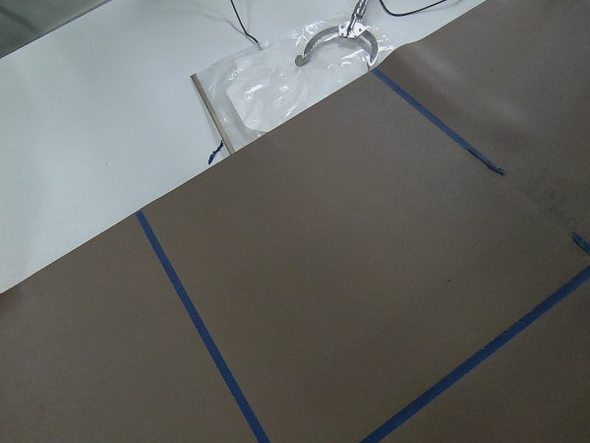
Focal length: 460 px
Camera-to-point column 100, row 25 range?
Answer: Roughly 104.3 centimetres.
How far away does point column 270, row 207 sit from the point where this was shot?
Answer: Roughly 59.4 centimetres.
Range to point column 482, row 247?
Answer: Roughly 52.0 centimetres.
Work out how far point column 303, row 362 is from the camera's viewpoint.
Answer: Roughly 48.7 centimetres.
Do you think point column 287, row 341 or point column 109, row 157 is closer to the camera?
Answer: Point column 287, row 341.
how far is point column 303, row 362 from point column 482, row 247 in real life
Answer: Roughly 24.0 centimetres.
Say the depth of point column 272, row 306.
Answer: Roughly 52.5 centimetres.
